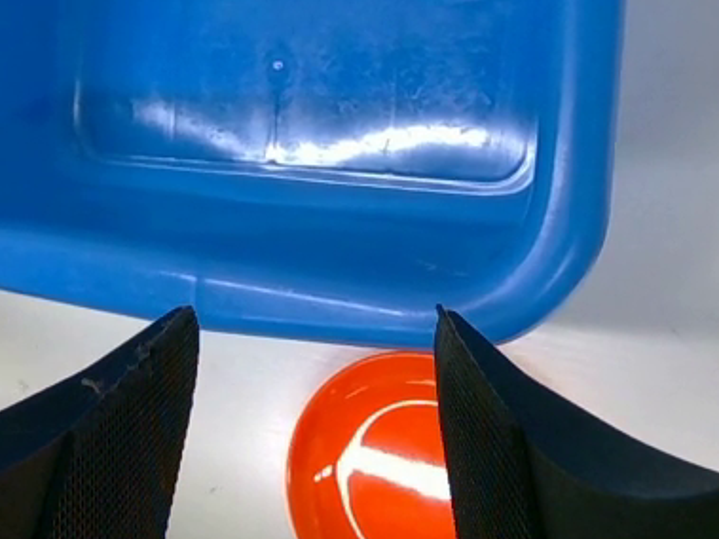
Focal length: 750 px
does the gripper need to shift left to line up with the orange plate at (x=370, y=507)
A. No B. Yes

A

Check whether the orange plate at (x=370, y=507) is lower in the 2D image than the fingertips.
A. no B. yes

B

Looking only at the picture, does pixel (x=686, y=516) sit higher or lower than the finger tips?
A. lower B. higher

A

